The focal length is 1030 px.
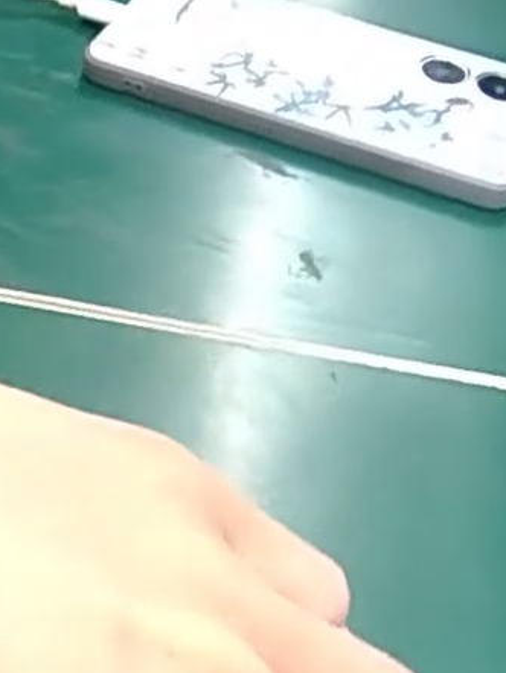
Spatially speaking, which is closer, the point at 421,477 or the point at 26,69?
the point at 421,477

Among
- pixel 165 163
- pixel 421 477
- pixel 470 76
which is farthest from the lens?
pixel 470 76

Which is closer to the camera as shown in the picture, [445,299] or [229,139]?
[445,299]

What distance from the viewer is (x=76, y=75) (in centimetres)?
39.8

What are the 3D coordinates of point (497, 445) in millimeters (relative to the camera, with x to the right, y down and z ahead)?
(75, 33, 320)

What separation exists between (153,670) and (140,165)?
0.844ft

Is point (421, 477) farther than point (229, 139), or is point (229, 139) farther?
point (229, 139)

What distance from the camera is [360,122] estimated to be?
0.38 metres

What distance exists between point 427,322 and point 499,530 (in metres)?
0.07

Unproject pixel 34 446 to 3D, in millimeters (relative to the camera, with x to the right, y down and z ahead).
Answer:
(-33, 16, 152)

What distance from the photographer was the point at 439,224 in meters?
0.36

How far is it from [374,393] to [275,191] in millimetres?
85

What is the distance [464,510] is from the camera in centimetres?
32.3

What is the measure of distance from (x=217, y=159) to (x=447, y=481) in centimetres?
13.7

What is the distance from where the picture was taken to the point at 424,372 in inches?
12.46

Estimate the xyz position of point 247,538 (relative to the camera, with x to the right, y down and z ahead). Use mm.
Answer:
(-1, 33, 166)

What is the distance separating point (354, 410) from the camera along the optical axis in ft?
1.05

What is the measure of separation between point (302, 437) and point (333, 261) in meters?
0.06

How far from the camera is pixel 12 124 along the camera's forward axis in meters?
0.37

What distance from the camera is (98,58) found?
0.39 metres

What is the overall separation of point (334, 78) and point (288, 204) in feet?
0.23

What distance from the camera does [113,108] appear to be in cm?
38.8

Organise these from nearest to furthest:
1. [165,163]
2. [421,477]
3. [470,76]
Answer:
[421,477] → [165,163] → [470,76]
